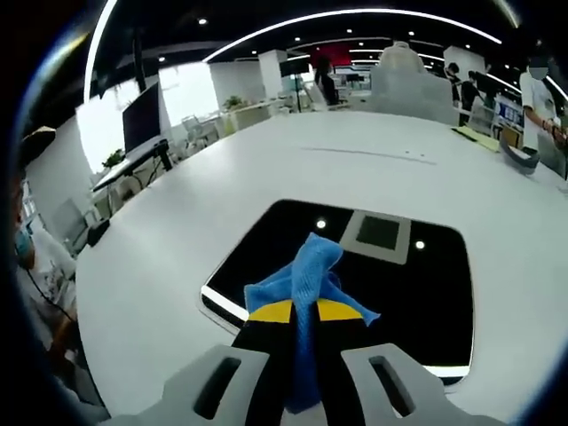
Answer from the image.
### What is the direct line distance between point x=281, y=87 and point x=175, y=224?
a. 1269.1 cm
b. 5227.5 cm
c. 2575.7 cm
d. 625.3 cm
d. 625.3 cm

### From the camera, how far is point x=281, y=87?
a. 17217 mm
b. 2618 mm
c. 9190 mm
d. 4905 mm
d. 4905 mm

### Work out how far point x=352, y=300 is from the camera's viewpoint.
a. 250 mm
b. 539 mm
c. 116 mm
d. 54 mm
c. 116 mm

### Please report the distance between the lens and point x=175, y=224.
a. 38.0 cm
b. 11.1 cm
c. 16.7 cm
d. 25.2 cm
d. 25.2 cm

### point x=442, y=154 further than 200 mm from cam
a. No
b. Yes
b. Yes

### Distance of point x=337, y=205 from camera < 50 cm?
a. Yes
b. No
a. Yes

